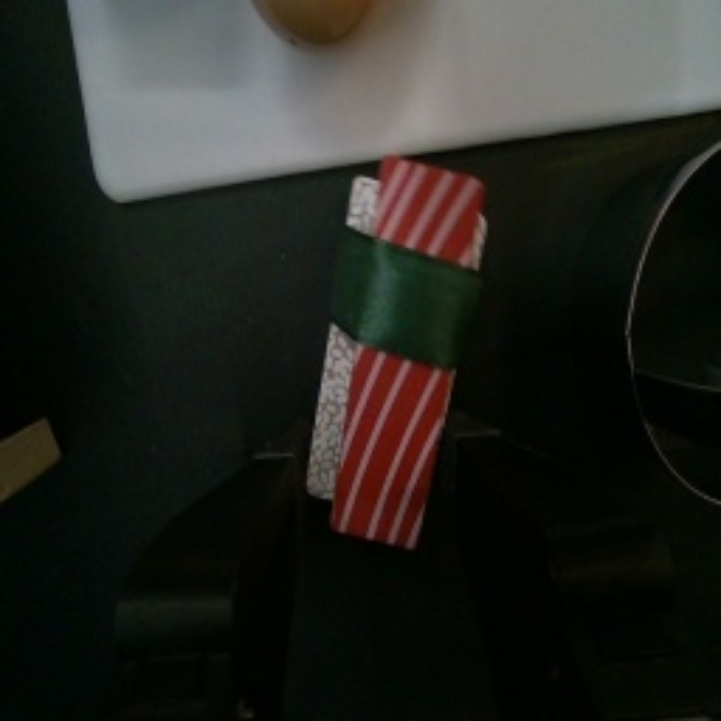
depth of the surface at x=497, y=150 = 13 centimeters
